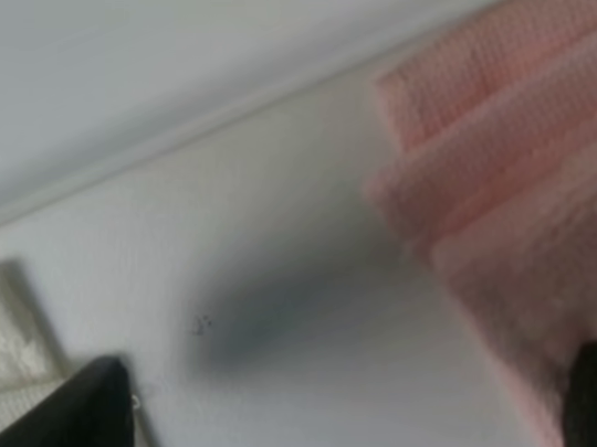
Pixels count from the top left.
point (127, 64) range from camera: 0.119 meters
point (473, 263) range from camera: 0.116 meters
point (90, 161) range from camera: 0.125 meters
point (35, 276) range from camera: 0.133 meters
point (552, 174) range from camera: 0.109 meters
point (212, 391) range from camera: 0.135 meters
